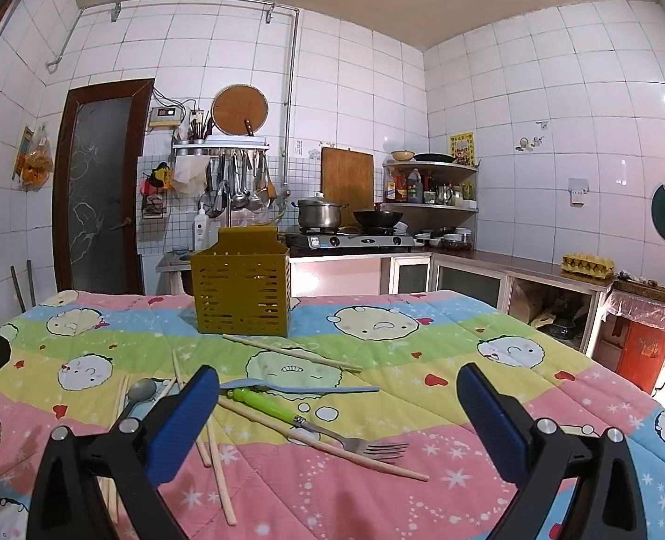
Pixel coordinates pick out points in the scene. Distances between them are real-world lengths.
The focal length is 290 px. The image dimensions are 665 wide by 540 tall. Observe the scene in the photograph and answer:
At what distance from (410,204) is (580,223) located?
4.020ft

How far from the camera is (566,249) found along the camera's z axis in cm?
137.2

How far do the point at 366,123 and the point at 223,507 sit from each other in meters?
2.316

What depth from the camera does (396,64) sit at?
2.068m

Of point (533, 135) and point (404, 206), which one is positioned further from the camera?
point (404, 206)

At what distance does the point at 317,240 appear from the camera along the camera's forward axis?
1.428m

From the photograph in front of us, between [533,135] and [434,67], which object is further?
[434,67]

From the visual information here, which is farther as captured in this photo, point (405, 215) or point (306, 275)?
point (405, 215)

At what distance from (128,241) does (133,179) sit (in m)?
0.370

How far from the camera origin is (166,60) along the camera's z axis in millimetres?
1257

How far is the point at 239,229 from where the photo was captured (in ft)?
1.575

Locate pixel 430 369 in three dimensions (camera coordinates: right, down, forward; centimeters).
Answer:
(11.7, 11.7, 31.3)

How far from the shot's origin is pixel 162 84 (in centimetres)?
129.8

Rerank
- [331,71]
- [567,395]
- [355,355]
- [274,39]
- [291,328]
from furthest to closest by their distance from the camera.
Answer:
[331,71], [274,39], [291,328], [355,355], [567,395]

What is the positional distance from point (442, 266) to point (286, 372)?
4.988ft

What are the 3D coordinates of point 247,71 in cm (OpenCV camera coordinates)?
(-56.9, -133.5, 153.6)

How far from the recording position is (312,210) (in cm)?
154.1

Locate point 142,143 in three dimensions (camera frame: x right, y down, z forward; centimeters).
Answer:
(-113.8, -76.8, 133.2)

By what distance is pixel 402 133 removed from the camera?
220.4 centimetres

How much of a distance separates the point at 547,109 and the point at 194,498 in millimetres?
2298

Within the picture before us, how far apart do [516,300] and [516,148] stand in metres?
1.132

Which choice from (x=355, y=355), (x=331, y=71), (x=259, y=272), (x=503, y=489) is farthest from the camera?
(x=331, y=71)

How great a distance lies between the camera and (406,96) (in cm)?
216.6
